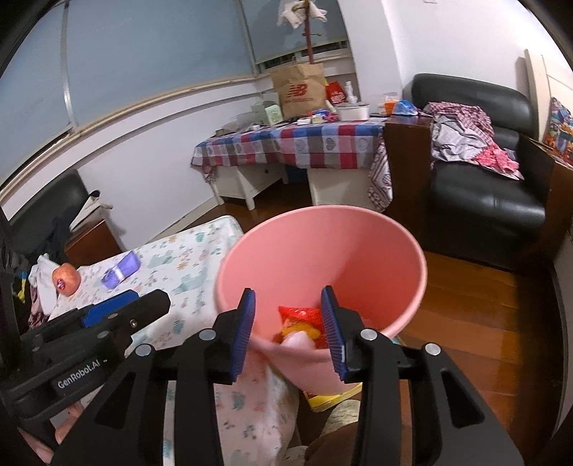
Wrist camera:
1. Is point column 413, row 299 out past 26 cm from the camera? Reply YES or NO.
NO
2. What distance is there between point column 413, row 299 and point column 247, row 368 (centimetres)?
18.9 cm
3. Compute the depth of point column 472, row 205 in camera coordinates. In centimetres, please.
57.6 cm
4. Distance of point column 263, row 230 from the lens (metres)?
0.303 m
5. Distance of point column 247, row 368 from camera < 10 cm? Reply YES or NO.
NO
